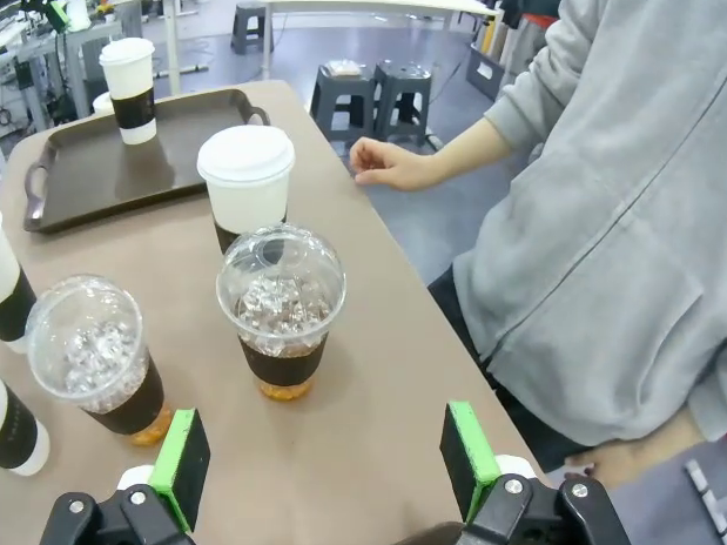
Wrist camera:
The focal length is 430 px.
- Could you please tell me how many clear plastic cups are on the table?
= Two
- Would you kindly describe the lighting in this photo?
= The scene is brightly lit, with some areas in the background looking washed out.
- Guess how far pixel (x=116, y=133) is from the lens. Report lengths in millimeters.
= 644
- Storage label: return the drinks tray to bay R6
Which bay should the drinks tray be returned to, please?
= Bay R6
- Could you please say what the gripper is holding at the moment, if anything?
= The gripper is not holding anything; its jaws are open and empty.
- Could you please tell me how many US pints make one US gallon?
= Eight pints
